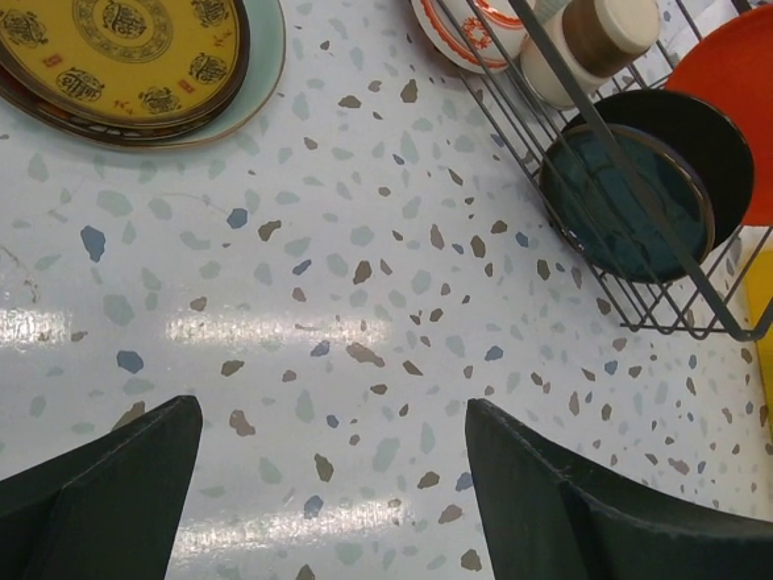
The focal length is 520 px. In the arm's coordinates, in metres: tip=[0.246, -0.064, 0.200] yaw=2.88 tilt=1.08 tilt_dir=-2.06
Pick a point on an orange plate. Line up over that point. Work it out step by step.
Orange plate: at (727, 71)
Where the gripper would land: (221, 413)
Error right in the image ≈ 0.316 m
Error up in the image ≈ 0.241 m
Image right, in the arm's axes = (cos(yaw), sin(yaw)) = (cos(2.88), sin(2.88)) = (-0.966, 0.259)
Image up, in the arm's axes = (-sin(yaw), cos(yaw)) = (-0.259, -0.966)
Move = error right × image right + error up × image up = 0.316 × (-0.966, 0.259) + 0.241 × (-0.259, -0.966) = (-0.368, -0.151) m
New position = tip + move = (0.246, -0.064) + (-0.368, -0.151) = (-0.122, -0.215) m
Length of the move = √((-0.368)² + (-0.151)²) = 0.398 m
Lined up before moving (within 0.02 m)? 0.398 ≥ 0.02, so no
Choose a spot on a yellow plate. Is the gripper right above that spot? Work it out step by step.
Yellow plate: at (116, 62)
Where the gripper would land: (221, 413)
Error right in the image ≈ -0.078 m
Error up in the image ≈ 0.203 m
Image right, in the arm's axes = (cos(yaw), sin(yaw)) = (cos(2.88), sin(2.88)) = (-0.966, 0.259)
Image up, in the arm's axes = (-sin(yaw), cos(yaw)) = (-0.259, -0.966)
Move = error right × image right + error up × image up = -0.078 × (-0.966, 0.259) + 0.203 × (-0.259, -0.966) = (0.023, -0.216) m
New position = tip + move = (0.246, -0.064) + (0.023, -0.216) = (0.269, -0.280) m
Length of the move = √(0.023² + (-0.216)²) = 0.217 m
Lined up (within 0.02 m)? 0.217 ≥ 0.02, so no
